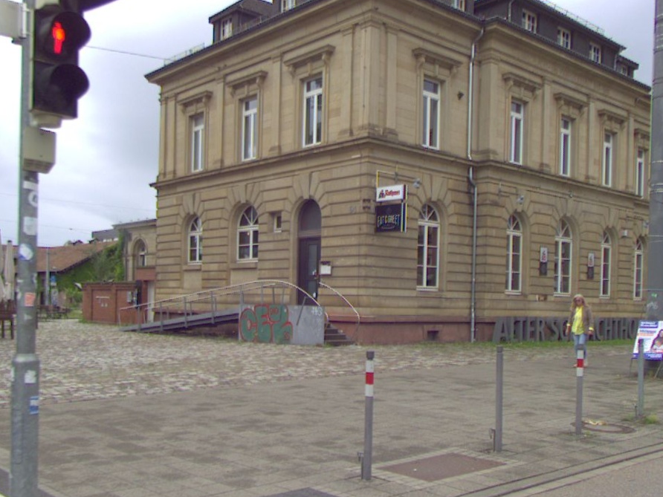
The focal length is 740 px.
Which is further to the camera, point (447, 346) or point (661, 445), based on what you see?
point (447, 346)

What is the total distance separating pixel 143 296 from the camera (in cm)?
3189

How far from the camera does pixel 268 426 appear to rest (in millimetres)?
8868

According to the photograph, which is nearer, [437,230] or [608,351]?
[608,351]

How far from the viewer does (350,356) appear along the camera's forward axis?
1785cm

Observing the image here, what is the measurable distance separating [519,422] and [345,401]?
8.59 feet

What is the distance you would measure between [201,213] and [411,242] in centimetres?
897

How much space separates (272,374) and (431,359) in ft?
16.4

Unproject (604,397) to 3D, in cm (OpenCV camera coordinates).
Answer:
(449, 237, 1244)

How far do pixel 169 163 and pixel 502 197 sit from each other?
13.2 meters

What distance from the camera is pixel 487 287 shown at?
24912mm

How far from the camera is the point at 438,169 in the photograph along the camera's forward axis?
2406cm

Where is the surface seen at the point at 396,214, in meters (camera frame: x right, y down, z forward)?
(1.80, -0.91, 21.26)

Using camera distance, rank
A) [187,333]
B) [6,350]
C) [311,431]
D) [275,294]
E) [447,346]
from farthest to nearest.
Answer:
[187,333]
[275,294]
[447,346]
[6,350]
[311,431]

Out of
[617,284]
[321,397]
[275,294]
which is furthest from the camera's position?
[617,284]

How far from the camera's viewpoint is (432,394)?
11980 mm

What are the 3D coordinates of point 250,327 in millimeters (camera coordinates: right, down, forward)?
(-2537, 2380, 22763)

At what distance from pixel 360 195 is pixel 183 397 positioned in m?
11.9

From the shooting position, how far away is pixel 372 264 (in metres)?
21.9

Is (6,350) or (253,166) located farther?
(253,166)

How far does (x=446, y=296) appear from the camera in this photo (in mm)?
24221

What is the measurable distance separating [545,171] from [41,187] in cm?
2477

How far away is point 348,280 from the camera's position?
22.1 meters
